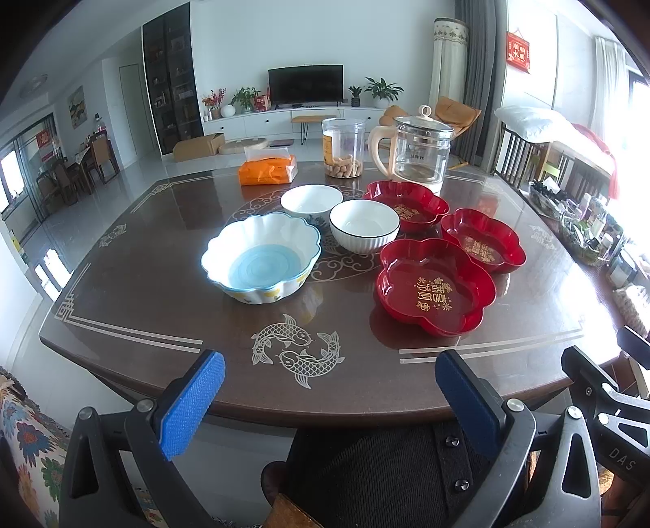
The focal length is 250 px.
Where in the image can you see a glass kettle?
(419,154)

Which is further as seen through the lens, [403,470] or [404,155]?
[404,155]

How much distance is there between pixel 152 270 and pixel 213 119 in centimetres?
311.1

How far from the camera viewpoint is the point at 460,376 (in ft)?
0.260

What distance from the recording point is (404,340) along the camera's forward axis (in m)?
0.299

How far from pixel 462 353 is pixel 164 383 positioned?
0.386 m

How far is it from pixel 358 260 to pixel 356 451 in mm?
283

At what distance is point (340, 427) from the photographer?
241mm

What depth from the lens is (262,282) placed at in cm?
36.0

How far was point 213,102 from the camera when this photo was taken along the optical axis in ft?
7.604

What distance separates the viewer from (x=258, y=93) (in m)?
2.312

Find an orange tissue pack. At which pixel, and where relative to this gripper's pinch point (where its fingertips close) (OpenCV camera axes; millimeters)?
(268, 169), offset (-155, -320, 459)

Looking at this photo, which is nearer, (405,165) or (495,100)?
(405,165)

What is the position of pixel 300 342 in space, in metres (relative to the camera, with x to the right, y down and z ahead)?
(-0.034, 0.077, 0.301)

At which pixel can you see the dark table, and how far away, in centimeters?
(163,293), 35.7 centimeters

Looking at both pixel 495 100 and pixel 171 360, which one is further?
pixel 495 100

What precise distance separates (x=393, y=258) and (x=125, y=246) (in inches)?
23.89

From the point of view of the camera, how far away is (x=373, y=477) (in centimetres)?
19.5

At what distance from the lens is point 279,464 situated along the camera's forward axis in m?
0.537

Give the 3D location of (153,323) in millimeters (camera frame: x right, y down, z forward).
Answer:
(-272, 68, 315)
